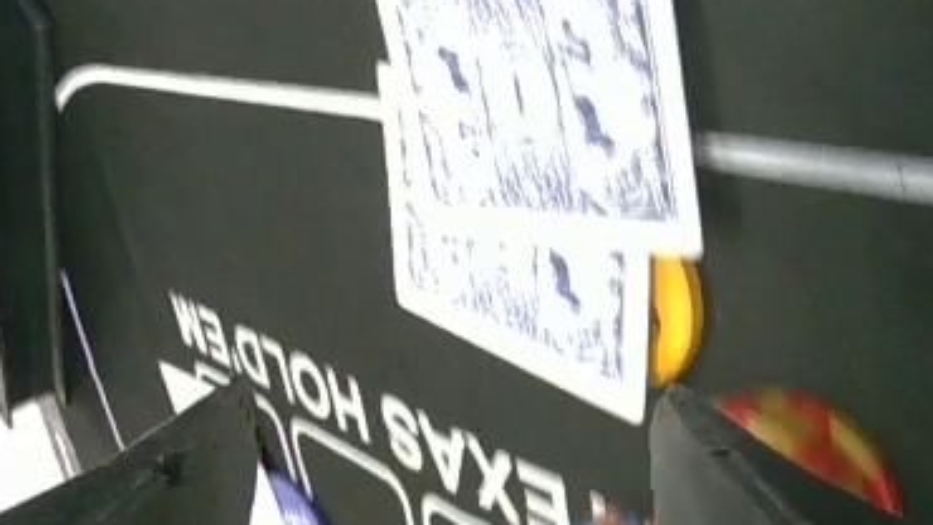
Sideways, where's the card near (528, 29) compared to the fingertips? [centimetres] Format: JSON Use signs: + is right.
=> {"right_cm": 1.5}
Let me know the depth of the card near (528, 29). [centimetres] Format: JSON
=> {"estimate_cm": 19.6}
